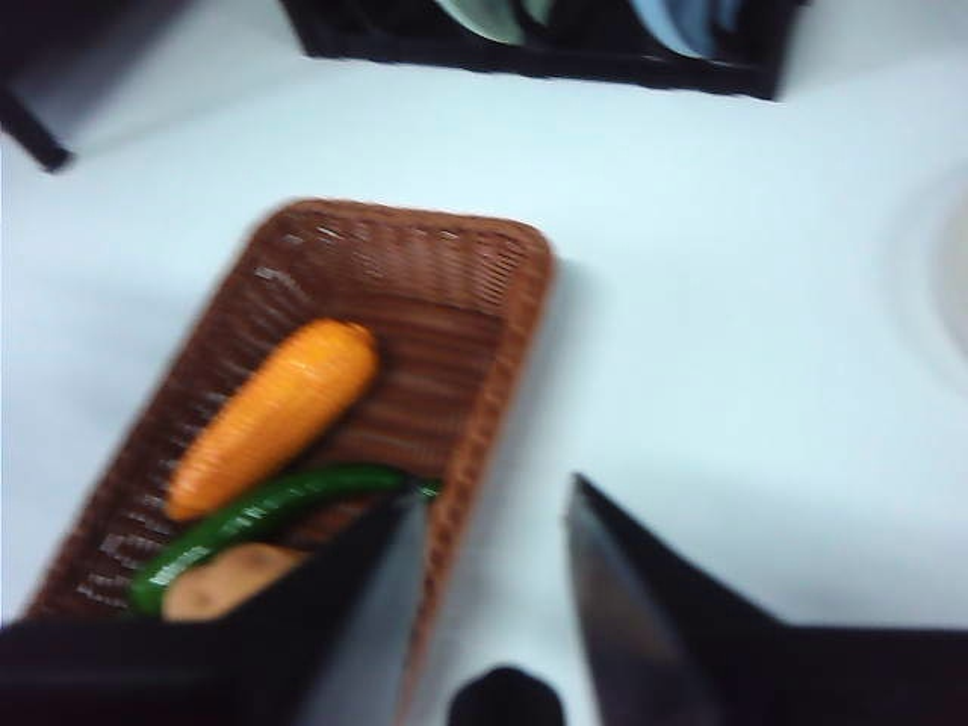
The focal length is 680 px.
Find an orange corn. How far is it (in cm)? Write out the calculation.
Position in the image: (321, 369)
Endpoints: (168, 512), (364, 328)
Apparent size = √((364 - 168)² + (512 - 328)²) = 269 px
True size ≈ 14.2 cm
Distance = focal length · true size / apparent size = 680 · 14.2 / 269 = 35.9 cm
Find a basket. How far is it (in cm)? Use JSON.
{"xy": [448, 288], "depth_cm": 42.4}
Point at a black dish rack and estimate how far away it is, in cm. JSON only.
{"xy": [593, 38], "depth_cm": 52.6}
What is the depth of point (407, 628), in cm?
11.5
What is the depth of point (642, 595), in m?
0.087
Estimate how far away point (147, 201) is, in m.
0.558
